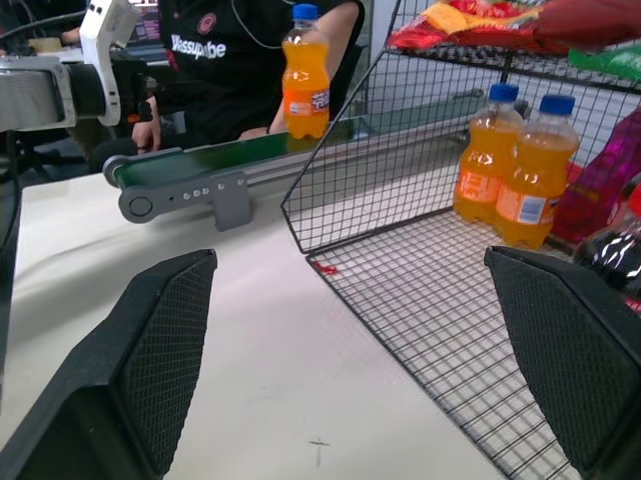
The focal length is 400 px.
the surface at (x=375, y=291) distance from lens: 37.5 cm.
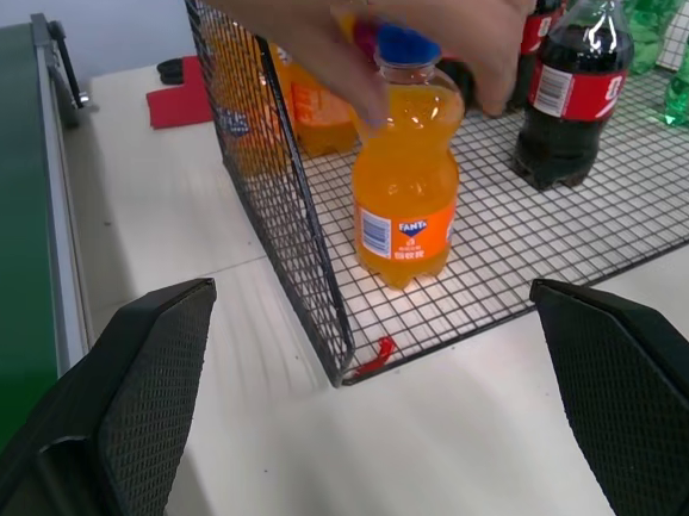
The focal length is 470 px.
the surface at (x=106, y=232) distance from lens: 35.9 cm.
